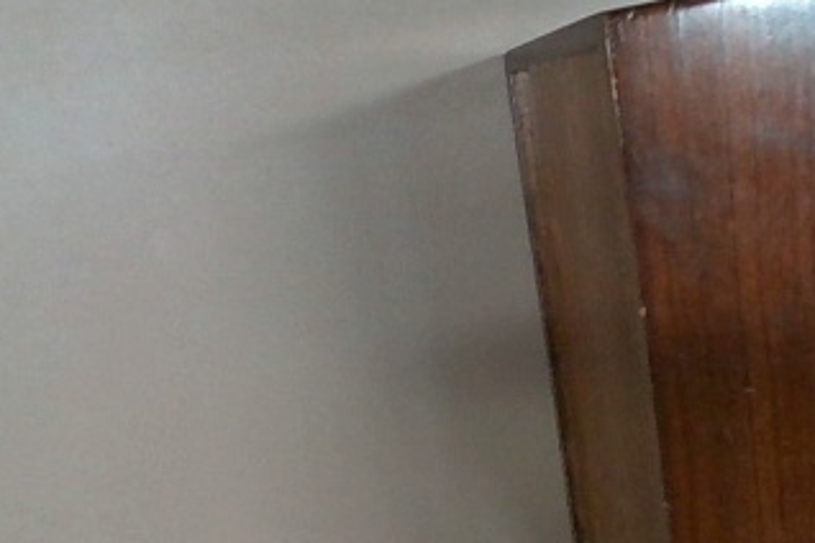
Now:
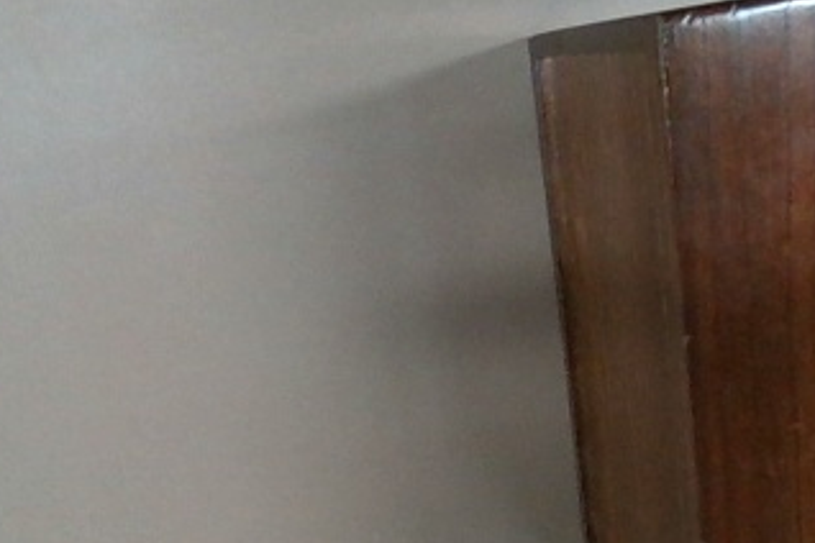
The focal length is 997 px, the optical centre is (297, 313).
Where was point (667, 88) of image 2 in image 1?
[615, 78]
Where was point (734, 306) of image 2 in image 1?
[685, 278]
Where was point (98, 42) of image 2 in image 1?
[103, 66]
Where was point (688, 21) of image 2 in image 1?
[631, 18]
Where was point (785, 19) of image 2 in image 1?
[718, 14]
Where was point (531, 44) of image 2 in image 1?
[506, 60]
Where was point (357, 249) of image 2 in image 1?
[348, 256]
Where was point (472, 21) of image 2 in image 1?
[452, 40]
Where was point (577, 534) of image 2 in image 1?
[567, 528]
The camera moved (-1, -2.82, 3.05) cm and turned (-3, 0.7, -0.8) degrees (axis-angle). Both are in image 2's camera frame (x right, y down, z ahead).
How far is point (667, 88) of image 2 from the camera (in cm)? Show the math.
In image 1: (615, 78)
Lens distortion: small
Without the rotation = (615, 78) rotated by (3, -0.7, 0.8) degrees = (610, 28)
Shift in y = 28 - 88 = -60 px
Pixels from centre = 28 - 313 = -285 px
Depth = (focal length * move down - pixels from centre * move ahead) / shift = (997 * (-2.82) - (-285) * 3.05) / (-60) = (-2811.54 - (-869.25)) / (-60) = -1942.29 / (-60) = 32.4 cm
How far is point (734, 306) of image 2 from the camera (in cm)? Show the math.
In image 1: (685, 278)
Lens distortion: small
Without the rotation = (685, 278) rotated by (3, -0.7, 0.8) degrees = (673, 231)
Shift in y = 231 - 306 = -75 px
Pixels from centre = 231 - 313 = -82 px
Depth = (focal length * move down - pixels from centre * move ahead) / shift = (997 * (-2.82) - (-82) * 3.05) / (-75) = (-2811.54 - (-250.1)) / (-75) = -2561.44 / (-75) = 34.2 cm
